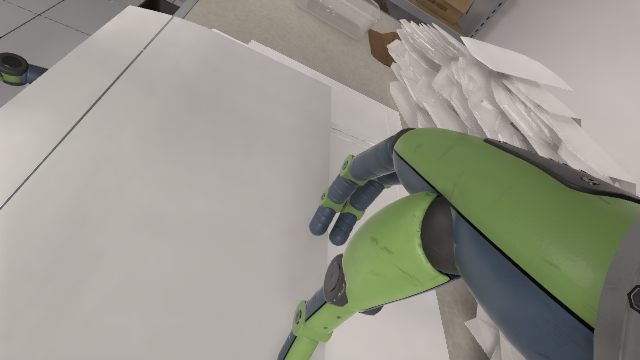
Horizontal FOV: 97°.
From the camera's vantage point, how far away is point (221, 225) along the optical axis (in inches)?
8.63

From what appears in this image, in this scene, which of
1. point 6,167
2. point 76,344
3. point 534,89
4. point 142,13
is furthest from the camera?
point 534,89

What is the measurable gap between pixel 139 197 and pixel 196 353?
11.2 centimetres

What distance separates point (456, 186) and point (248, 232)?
0.598ft

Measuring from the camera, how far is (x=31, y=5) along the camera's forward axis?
113.4 centimetres

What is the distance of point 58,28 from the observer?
1.129 metres

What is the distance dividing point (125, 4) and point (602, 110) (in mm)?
2095

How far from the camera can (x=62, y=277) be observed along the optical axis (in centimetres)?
15.9

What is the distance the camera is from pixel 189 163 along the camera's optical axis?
23.7 cm

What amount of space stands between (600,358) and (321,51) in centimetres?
50.6

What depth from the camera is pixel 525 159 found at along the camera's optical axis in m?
0.071

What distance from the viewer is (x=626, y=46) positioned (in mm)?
994

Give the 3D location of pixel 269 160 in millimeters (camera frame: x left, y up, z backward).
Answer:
(50, 19, -280)

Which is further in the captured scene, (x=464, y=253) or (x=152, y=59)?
(x=152, y=59)

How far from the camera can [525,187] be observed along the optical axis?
0.200 feet

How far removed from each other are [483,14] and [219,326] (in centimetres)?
217.5

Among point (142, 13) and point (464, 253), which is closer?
point (464, 253)

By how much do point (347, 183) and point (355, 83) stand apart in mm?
334

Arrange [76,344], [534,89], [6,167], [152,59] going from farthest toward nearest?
1. [534,89]
2. [152,59]
3. [6,167]
4. [76,344]

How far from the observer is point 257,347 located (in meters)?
0.183

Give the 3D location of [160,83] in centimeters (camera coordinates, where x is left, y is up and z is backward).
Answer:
(15.5, 9.4, -27.4)

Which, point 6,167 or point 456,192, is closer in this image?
point 456,192

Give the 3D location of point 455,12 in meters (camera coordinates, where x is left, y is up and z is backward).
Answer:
(-0.798, 0.987, -1.662)
